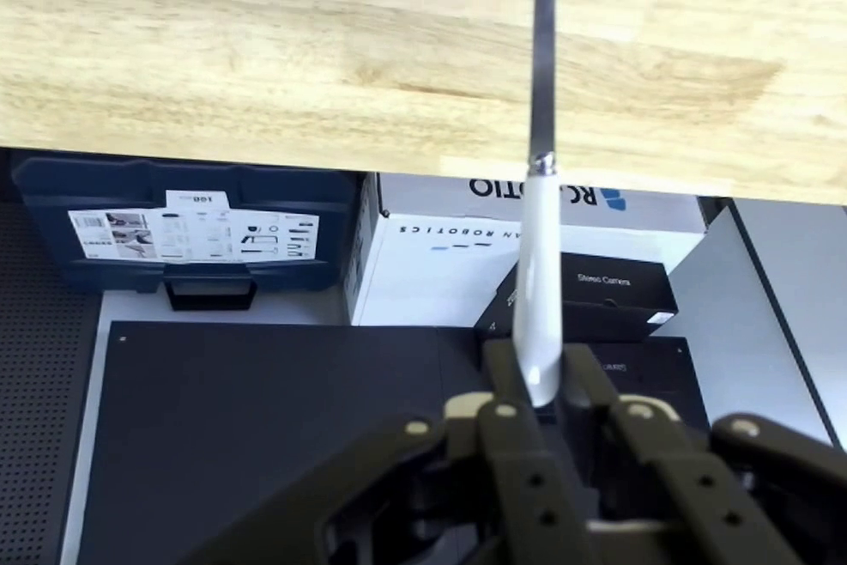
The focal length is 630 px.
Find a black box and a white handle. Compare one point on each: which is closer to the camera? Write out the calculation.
Black box: pixel (616, 290), depth ≈ 78.7 cm
White handle: pixel (536, 329), depth ≈ 16.0 cm
Depths: 16.0 < 78.7
Closer to the camera: white handle
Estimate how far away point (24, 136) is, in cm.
36.9
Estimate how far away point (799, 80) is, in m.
0.405
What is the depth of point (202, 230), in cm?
79.5
